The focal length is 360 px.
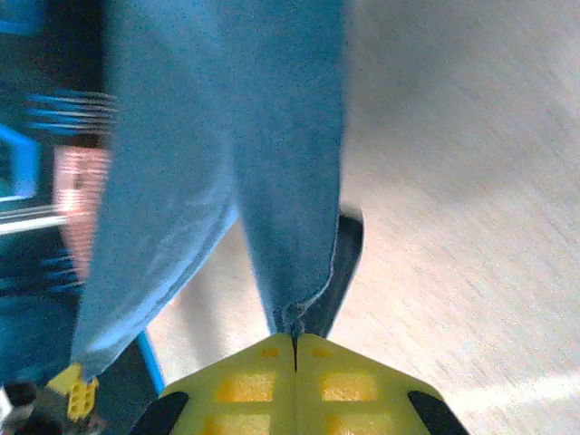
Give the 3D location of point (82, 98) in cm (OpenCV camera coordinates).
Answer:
(-37.9, -22.4, 63.9)

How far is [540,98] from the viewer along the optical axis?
0.206 metres

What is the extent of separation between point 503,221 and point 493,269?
0.035 m

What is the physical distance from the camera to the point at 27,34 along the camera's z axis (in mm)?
500

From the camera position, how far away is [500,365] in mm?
251

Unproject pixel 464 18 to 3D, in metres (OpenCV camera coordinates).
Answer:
(0.112, -0.131, 0.227)

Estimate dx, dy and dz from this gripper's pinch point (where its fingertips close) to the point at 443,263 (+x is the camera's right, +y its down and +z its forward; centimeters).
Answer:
(11.4, -0.3, 17.5)

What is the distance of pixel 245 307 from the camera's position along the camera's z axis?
0.488 meters

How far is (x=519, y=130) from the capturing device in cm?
21.6

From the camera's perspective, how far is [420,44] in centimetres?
25.0

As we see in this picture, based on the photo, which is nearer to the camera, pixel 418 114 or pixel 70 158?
pixel 418 114

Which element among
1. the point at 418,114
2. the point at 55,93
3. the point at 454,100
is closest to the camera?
the point at 454,100

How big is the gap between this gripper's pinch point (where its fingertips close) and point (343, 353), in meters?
0.019

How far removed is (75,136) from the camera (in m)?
0.718

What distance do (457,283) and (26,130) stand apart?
75.9cm

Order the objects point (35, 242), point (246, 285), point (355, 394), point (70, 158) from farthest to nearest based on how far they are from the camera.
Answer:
point (35, 242) > point (70, 158) > point (246, 285) > point (355, 394)

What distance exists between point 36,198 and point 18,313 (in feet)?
0.885

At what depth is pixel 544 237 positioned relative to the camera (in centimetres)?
21.7

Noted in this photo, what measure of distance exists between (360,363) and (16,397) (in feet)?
1.891

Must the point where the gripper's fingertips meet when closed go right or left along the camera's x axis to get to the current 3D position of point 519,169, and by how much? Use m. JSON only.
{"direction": "right", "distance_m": 0.142}

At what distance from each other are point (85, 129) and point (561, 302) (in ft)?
2.628

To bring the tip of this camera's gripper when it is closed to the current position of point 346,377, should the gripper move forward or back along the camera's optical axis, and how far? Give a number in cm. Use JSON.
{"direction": "back", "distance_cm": 2.2}

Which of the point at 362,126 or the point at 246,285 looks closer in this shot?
the point at 362,126

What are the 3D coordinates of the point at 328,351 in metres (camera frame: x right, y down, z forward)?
(0.008, 0.029, 0.079)

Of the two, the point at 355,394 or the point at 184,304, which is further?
the point at 184,304

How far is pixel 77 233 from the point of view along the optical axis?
0.877 metres

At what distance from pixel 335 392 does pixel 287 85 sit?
0.779 ft
